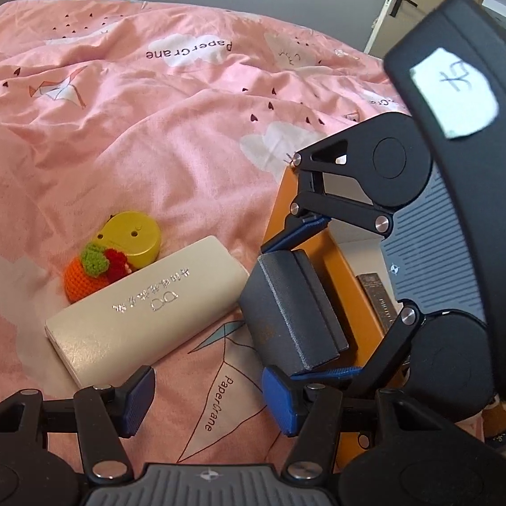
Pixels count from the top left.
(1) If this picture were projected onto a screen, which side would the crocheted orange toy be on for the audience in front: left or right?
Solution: left
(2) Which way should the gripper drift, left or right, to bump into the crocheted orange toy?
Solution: left
